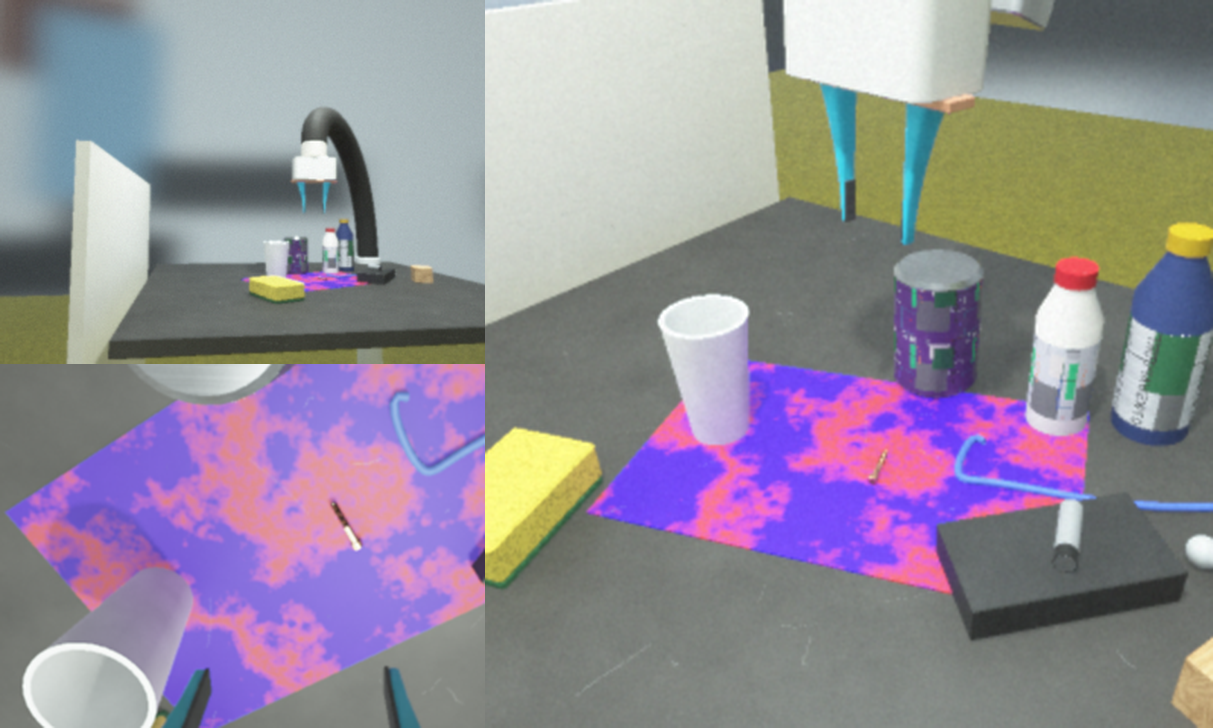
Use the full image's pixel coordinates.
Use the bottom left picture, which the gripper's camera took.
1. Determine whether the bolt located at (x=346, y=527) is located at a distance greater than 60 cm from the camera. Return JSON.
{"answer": false}
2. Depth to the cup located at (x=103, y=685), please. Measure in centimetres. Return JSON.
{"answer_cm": 30.9}
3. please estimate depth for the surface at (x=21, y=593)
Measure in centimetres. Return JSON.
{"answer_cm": 37.9}
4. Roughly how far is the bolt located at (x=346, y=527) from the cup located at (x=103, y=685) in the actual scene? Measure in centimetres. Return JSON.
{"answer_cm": 17.6}
